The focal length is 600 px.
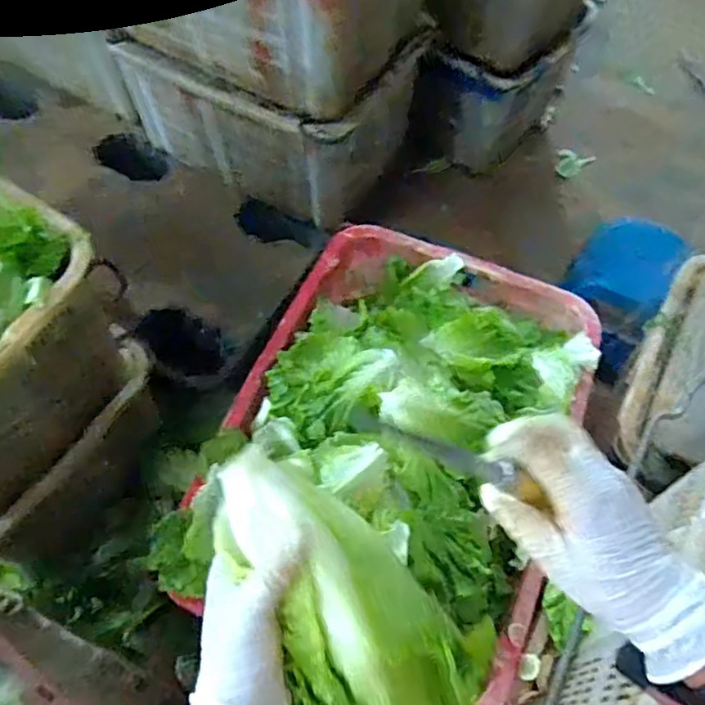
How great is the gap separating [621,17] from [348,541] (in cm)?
242.3

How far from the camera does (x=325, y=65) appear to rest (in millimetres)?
1149

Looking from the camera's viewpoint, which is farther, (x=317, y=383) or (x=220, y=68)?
(x=220, y=68)

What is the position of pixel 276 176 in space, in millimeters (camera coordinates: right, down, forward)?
(-178, -409, 1394)

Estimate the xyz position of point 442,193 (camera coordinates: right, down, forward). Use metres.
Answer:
(0.285, -0.502, 1.896)

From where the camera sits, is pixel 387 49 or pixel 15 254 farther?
pixel 387 49

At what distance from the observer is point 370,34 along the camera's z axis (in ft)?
3.995

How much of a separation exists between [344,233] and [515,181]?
3.246 ft

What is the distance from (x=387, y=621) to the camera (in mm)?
337

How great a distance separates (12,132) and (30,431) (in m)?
1.139

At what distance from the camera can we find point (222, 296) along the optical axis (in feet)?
4.483

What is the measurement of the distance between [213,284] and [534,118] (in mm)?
1098

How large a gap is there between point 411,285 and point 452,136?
3.320ft

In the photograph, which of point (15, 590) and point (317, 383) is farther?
point (15, 590)

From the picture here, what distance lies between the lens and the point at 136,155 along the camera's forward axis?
1601 mm

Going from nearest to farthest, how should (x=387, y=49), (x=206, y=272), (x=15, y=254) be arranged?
(x=15, y=254) < (x=387, y=49) < (x=206, y=272)

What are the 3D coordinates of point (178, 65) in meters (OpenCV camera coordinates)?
(-0.364, -0.601, 1.258)

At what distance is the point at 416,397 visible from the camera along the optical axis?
0.775 m

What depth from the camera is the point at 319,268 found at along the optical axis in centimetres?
101.7

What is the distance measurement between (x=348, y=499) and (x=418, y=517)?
0.306 feet

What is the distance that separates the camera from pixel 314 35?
1.089 meters

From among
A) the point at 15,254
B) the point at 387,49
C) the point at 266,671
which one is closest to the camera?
the point at 266,671

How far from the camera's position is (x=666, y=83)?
211.6 cm
